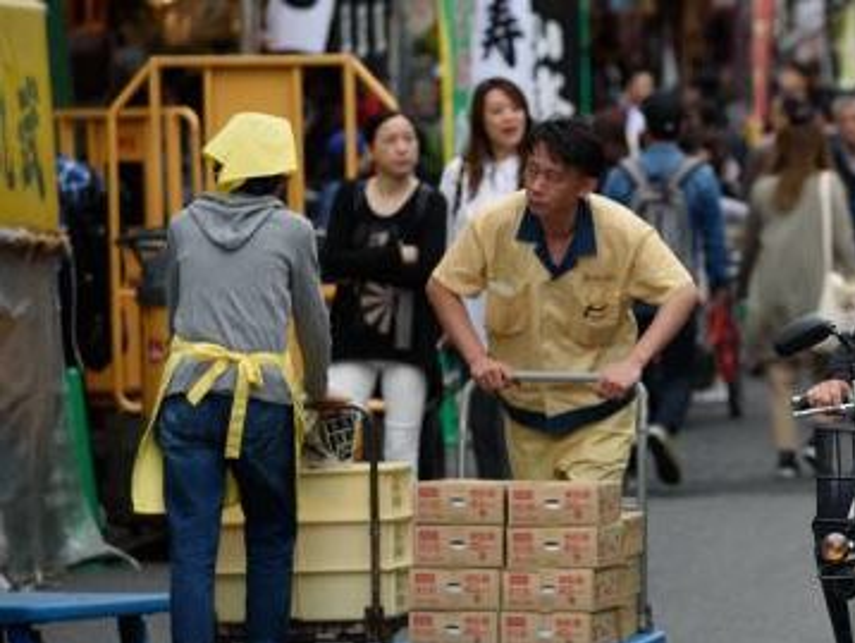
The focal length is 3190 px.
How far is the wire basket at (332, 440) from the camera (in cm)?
1093.0
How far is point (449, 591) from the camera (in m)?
9.898
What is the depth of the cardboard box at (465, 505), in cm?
993.8
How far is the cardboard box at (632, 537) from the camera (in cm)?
1019.5
